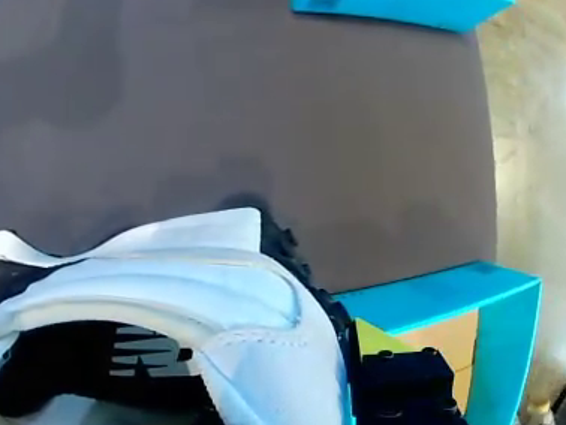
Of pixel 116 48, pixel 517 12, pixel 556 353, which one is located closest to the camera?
pixel 116 48

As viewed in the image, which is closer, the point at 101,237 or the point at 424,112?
the point at 101,237

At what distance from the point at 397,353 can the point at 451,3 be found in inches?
18.05

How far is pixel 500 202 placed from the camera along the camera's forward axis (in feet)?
4.435

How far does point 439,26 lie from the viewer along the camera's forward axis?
40.5 centimetres

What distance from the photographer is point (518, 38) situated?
1294mm

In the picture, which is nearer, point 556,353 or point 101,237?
point 101,237

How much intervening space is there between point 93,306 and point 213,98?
35.2cm

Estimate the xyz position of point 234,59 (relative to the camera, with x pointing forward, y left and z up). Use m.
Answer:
(0.384, 0.071, 0.203)

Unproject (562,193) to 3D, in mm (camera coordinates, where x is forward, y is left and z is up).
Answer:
(1427, -1763, 111)

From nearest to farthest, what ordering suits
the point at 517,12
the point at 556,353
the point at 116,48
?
the point at 116,48 → the point at 517,12 → the point at 556,353

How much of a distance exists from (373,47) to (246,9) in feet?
0.637

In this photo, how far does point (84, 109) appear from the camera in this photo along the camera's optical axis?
0.363 meters

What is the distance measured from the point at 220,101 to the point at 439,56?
0.349m

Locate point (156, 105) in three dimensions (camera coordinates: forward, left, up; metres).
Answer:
(0.377, 0.171, 0.138)

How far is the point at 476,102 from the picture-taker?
434 millimetres

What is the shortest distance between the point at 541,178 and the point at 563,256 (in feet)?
2.081

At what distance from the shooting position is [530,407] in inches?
63.12

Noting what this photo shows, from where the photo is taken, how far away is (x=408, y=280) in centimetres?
43.6

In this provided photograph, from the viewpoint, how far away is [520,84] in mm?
1317

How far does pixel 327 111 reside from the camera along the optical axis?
15.99 inches

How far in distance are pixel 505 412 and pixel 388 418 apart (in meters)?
0.558

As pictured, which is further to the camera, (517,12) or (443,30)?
(517,12)
